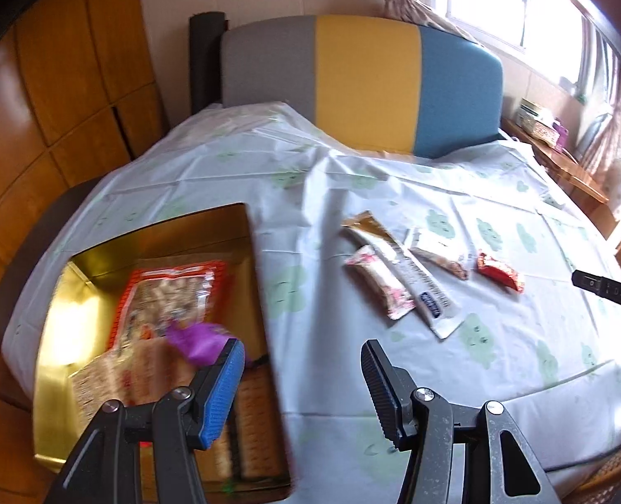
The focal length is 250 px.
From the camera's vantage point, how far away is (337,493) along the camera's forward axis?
0.124 meters

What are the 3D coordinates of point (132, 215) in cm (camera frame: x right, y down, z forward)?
(-30.6, -7.1, 35.9)

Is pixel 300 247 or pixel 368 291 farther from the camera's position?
pixel 300 247

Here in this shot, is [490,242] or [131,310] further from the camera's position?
[490,242]

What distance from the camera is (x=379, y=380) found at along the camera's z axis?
0.083 meters

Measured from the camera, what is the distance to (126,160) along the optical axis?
89.4cm

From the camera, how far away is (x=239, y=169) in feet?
1.358

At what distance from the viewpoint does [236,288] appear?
250mm

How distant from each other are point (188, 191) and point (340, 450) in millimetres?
413

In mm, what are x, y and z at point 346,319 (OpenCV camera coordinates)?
(33, 62, 227)

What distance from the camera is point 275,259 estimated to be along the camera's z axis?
274 mm

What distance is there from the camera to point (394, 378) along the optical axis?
80 millimetres

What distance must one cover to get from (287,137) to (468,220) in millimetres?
391

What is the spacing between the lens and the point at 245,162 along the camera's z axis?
43.1 cm

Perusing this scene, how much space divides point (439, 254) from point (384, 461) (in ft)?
0.736

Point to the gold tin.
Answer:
(60, 319)

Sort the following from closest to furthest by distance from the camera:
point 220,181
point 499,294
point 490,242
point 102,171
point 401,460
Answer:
point 401,460 → point 499,294 → point 490,242 → point 220,181 → point 102,171

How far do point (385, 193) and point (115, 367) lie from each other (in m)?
0.402
